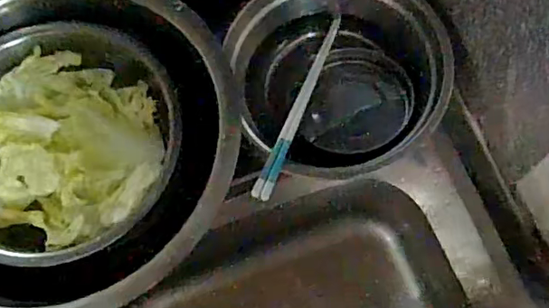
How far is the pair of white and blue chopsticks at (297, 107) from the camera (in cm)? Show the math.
Endpoints: (341, 19), (256, 200)
True span ~ 19.5 cm
Apparent span = sqrt((341 - 256)**2 + (200 - 19)**2) = 200 px
Focal length ~ 530 px
Distance from the camera = focal length * true span / apparent span = 530 * 19.5 / 200 = 51.7 cm
